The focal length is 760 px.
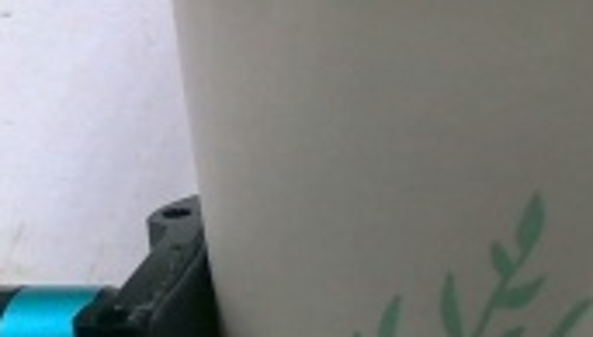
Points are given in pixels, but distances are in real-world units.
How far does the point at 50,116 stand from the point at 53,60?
0.025 m

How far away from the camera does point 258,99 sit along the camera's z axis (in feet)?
0.215

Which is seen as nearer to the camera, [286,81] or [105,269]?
[286,81]

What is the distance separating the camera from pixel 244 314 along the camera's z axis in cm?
7.8

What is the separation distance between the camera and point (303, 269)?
6.8cm

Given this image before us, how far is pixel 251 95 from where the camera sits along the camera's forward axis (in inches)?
2.60

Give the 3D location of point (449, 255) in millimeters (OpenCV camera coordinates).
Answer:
(13, 7, 61)

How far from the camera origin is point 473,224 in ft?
0.197

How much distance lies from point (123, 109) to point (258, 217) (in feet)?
0.602

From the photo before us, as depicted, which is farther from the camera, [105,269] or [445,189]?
[105,269]

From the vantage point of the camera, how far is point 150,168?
23.0cm

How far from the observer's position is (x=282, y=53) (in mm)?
62

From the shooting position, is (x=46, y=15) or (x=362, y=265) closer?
(x=362, y=265)

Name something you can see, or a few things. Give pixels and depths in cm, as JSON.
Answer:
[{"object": "cup", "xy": [494, 168], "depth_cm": 5.8}]

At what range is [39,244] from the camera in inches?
8.42

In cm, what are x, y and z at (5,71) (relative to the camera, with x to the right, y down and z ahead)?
(-9.2, -3.0, 25.8)

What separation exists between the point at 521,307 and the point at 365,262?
0.014m
